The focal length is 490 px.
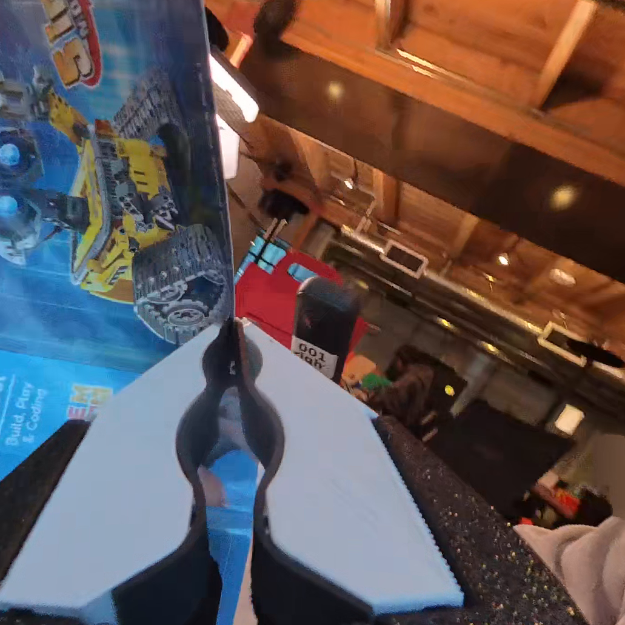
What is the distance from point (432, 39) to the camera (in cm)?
433.7

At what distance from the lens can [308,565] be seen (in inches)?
2.56

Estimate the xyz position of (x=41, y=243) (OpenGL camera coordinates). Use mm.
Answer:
(-83, 20, -140)

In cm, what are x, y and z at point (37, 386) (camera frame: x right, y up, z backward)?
(-8.3, -2.3, -13.3)

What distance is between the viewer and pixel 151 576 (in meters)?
0.060

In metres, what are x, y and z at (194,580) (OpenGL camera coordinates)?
(-0.017, -0.039, -0.064)

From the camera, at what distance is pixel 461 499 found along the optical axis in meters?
0.080

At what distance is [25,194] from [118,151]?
0.104 ft

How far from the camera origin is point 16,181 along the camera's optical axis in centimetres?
13.9

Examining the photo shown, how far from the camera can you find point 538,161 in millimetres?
4109

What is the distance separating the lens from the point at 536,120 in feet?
13.511

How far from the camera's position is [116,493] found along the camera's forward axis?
0.072 m

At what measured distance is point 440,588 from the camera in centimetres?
6.5
